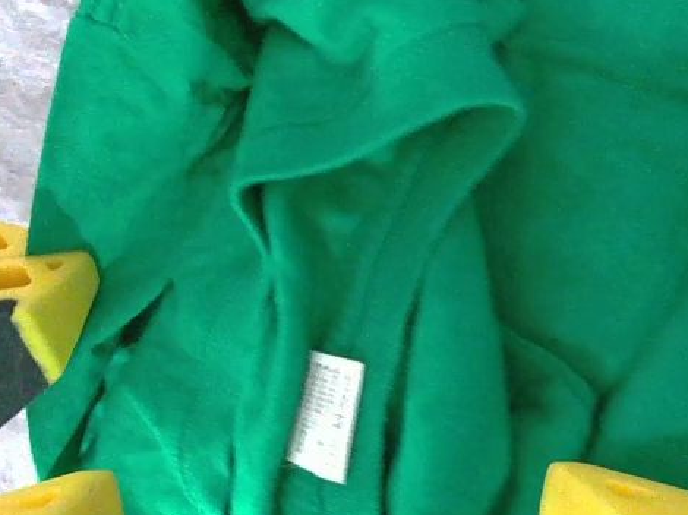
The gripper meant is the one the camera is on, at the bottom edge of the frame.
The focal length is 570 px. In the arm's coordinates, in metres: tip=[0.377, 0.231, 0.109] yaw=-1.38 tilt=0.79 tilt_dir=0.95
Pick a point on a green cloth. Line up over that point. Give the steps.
Green cloth: pixel (475, 164)
Where the gripper would land: (449, 445)
Offset right in the picture ~ 0.009 m
Offset up in the picture ~ 0.066 m
Picture right, in the arm's axes = (cos(yaw), sin(yaw)) = (cos(-1.38), sin(-1.38)) = (0.190, -0.982)
Picture up, in the arm's axes = (-sin(yaw), cos(yaw)) = (0.982, 0.190)
Move = offset right * picture right + offset up * picture up = 0.009 * (0.190, -0.982) + 0.066 * (0.982, 0.190) = (0.067, 0.004) m
Goal = tip + move = (0.377, 0.231) + (0.067, 0.004) = (0.444, 0.235) m
Length of the move = sqrt(0.067**2 + 0.004**2) = 0.067 m
Lined up before the move (within 0.02 m)? 0.067 >= 0.02, so no
